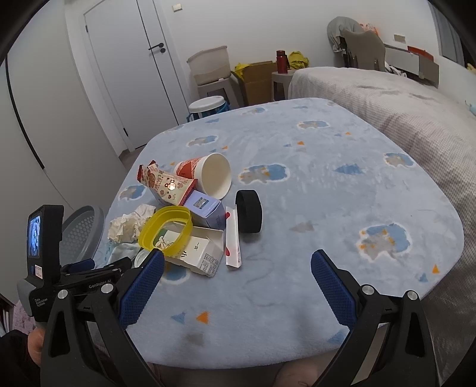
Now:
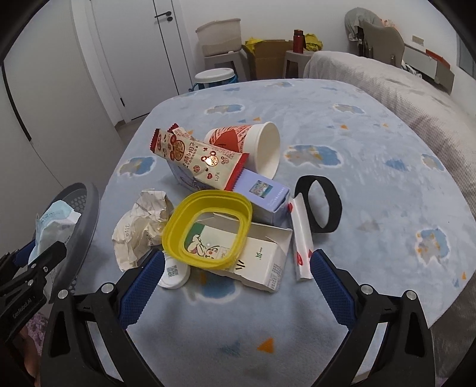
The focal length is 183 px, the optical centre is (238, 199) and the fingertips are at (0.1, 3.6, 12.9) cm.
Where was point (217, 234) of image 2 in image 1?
[173, 235]
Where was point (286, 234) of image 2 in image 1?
[220, 234]
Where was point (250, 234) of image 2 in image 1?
[193, 234]
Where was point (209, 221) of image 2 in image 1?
[170, 227]
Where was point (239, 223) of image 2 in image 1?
[185, 226]
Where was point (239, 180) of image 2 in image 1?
[188, 198]
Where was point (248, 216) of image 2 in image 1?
[189, 221]
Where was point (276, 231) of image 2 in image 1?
[212, 232]
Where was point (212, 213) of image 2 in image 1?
[173, 222]
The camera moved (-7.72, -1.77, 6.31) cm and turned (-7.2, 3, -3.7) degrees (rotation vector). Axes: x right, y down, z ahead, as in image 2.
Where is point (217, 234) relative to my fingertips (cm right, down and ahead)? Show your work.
In image 1: (173, 235)
Lens distortion: too large to triangulate
Depth by eye ≈ 15.7 cm
Right of the camera = (x − centre x) × depth ÷ focal length = (217 − 238) × 15.7 ÷ 183 = -1.8 cm
Down from the camera = (y − centre y) × depth ÷ focal length = (234 − 199) × 15.7 ÷ 183 = 3.0 cm
Offset = (right, down, depth) − fingertips = (-1.8, 3.0, 15.7) − (0.1, 3.6, 12.9) = (-1.9, -0.6, 2.8) cm
Between the fingers? no
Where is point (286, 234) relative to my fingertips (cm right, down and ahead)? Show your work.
In image 1: (220, 234)
Lens distortion: small
With the camera's turn undone = (220, 234) rotated by (7.2, -3, 3.7) degrees = (209, 209)
Shift in x = 209 − 286 = -77 px
Pixels from centre = 209 − 238 = -29 px
Depth = (focal length × move right − pixels from centre × move ahead) ÷ shift = (183 × (-7.72) − (-29) × 6.31) ÷ (-77) = (-1412.76 − (-182.99)) ÷ (-77) = -1229.77 ÷ (-77) = 16.0 cm
Right of the camera ≈ 4.4 cm
Down from the camera ≈ 3.2 cm
Offset = (right, down, depth) − fingertips = (4.4, 3.2, 16.0) − (0.1, 3.6, 12.9) = (4.3, -0.4, 3.1) cm
Between the fingers? no
